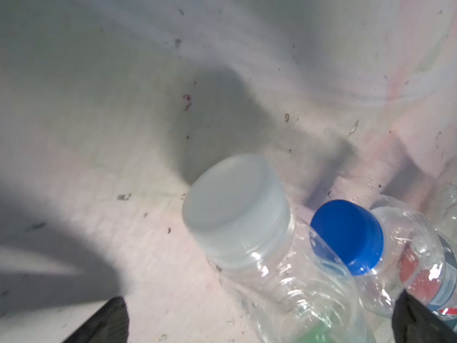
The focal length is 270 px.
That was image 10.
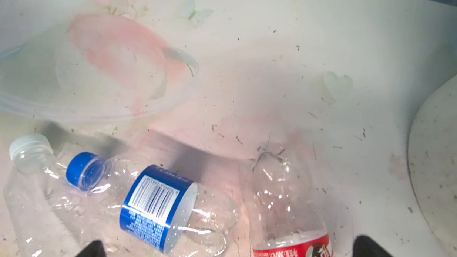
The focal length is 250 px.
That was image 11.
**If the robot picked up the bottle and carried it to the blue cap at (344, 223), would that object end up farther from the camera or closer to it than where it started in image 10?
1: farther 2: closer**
1

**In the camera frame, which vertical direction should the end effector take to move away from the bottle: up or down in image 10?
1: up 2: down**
2

